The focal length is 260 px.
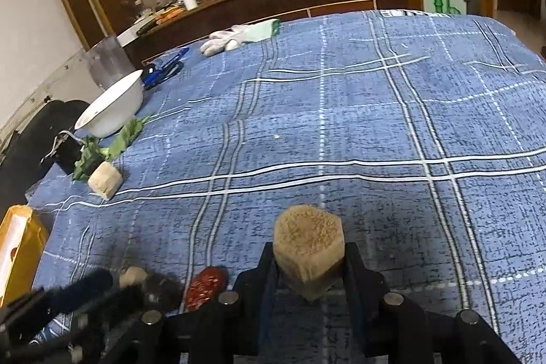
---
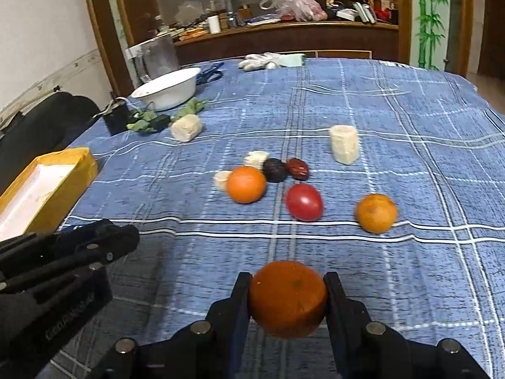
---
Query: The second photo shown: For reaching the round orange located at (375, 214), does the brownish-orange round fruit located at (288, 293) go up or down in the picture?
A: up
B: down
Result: A
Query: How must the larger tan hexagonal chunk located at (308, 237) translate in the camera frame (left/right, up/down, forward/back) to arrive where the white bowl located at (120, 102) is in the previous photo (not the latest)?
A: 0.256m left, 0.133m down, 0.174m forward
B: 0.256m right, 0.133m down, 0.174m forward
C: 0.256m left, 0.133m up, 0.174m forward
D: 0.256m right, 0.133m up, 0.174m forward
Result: C
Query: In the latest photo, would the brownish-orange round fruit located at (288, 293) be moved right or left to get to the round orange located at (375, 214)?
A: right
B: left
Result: A
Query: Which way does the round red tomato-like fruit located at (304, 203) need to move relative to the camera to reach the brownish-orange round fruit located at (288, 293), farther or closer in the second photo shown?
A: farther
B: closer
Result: B
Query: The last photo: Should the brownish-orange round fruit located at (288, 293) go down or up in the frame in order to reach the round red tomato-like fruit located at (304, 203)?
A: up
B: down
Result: A
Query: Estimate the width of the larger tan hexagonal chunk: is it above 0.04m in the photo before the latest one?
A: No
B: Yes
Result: A
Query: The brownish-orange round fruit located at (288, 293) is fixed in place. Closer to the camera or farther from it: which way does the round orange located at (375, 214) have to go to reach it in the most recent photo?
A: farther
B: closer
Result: B
